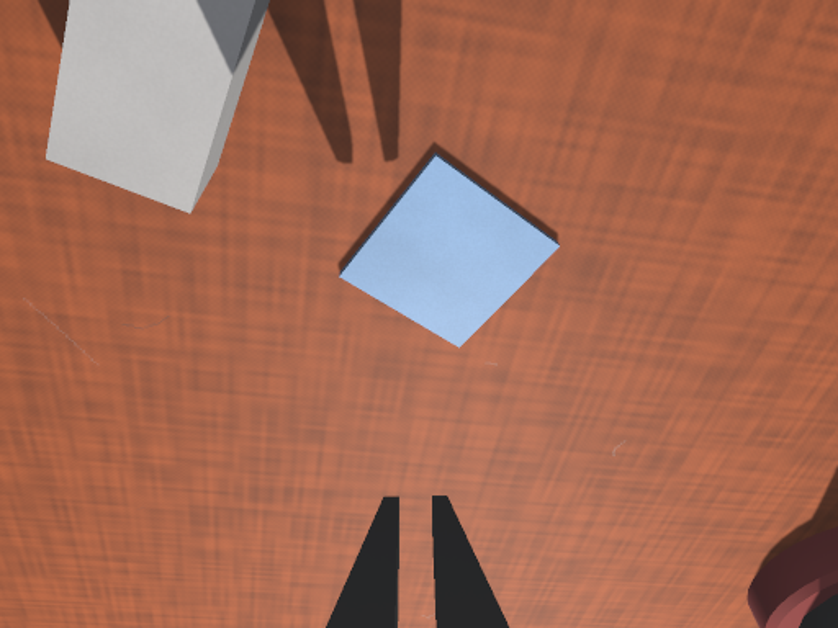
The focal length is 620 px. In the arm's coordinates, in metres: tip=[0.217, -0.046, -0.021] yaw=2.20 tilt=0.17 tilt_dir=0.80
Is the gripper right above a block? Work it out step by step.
Block: pixel (151, 90)
Where the gripper would land: (408, 354)
Gap right in the image ≈ -0.051 m
Gap up in the image ≈ 0.094 m
Image right, in the arm's axes = (cos(yaw), sin(yaw)) = (cos(2.20), sin(2.20)) = (-0.589, 0.808)
Image up, in the arm's axes = (-sin(yaw), cos(yaw)) = (-0.808, -0.589)
Move = gap right × image right + gap up × image up = -0.051 × (-0.589, 0.808) + 0.094 × (-0.808, -0.589) = (-0.046, -0.097) m
New position = tip + move = (0.217, -0.046) + (-0.046, -0.097) = (0.171, -0.143) m
Length of the move = √((-0.046)² + (-0.097)²) = 0.107 m
Lined up (within 0.02 m)? 0.107 ≥ 0.02, so no
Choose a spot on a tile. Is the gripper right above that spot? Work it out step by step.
Tile: pixel (447, 252)
Where the gripper would land: (408, 354)
Gap right in the image ≈ 0.012 m
Gap up in the image ≈ 0.040 m
Image right, in the arm's axes = (cos(yaw), sin(yaw)) = (cos(2.20), sin(2.20)) = (-0.589, 0.808)
Image up, in the arm's axes = (-sin(yaw), cos(yaw)) = (-0.808, -0.589)
Move = gap right × image right + gap up × image up = 0.012 × (-0.589, 0.808) + 0.040 × (-0.808, -0.589) = (-0.039, -0.014) m
New position = tip + move = (0.217, -0.046) + (-0.039, -0.014) = (0.178, -0.060) m
Length of the move = √((-0.039)² + (-0.014)²) = 0.041 m
Lined up (within 0.02 m)? 0.041 ≥ 0.02, so no
